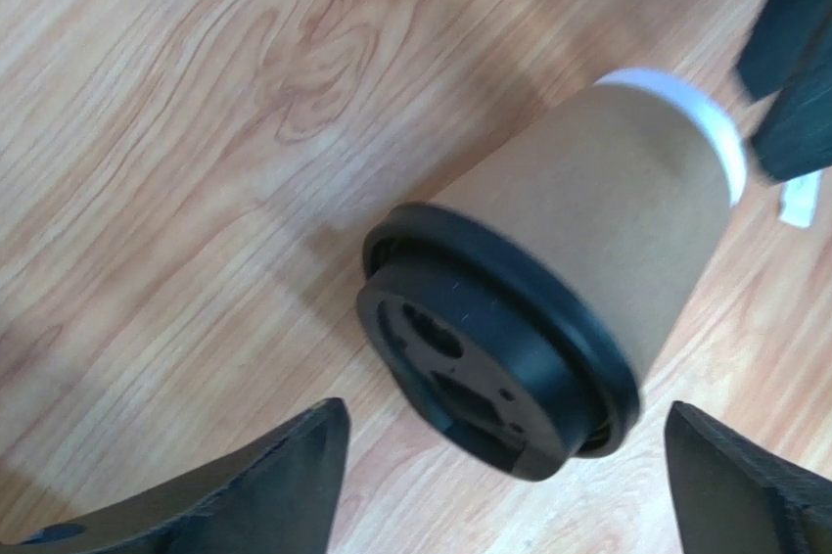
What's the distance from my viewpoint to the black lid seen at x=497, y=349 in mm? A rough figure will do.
125 millimetres
